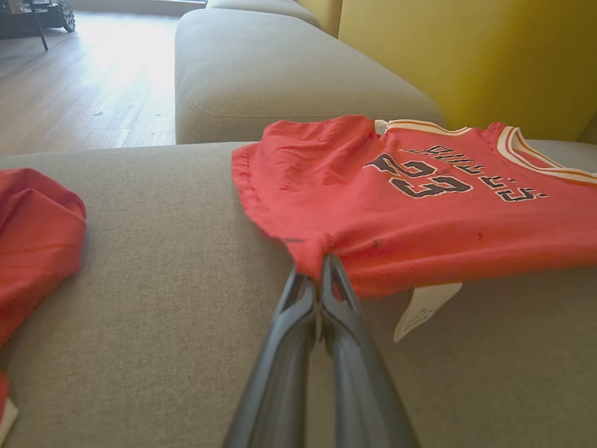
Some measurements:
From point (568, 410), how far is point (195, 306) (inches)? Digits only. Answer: 9.0
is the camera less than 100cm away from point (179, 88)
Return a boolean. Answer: true
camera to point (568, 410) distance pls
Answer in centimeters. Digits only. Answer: 16.3
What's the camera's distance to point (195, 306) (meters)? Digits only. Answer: 0.192
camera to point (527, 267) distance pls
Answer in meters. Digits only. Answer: 0.164
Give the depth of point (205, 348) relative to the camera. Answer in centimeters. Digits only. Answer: 17.4
